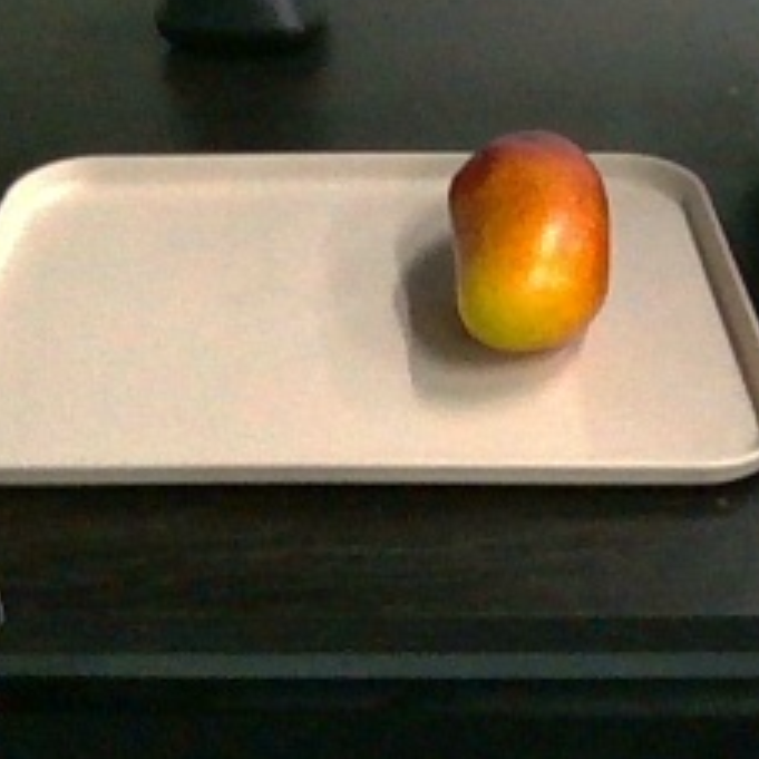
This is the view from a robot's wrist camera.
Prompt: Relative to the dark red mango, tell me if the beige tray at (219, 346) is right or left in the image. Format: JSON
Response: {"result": "left"}

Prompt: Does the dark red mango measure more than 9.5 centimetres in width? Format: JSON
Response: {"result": false}

